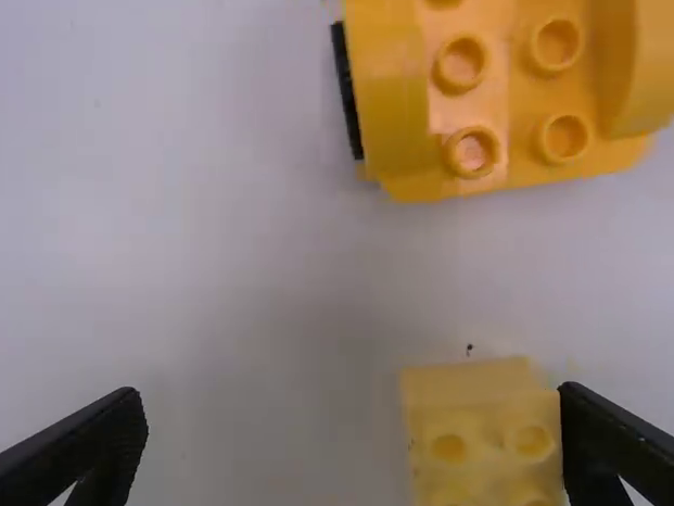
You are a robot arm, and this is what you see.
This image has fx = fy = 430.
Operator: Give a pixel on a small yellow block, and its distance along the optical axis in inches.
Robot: (x=484, y=407), 3.3 in
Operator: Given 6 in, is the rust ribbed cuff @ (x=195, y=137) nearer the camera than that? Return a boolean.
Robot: I can't spot any rust ribbed cuff.
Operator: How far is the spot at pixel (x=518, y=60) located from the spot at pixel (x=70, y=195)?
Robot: About 4.1 in
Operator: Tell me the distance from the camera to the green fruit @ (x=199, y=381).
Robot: I can't answer that: there isn't a green fruit in the photo.
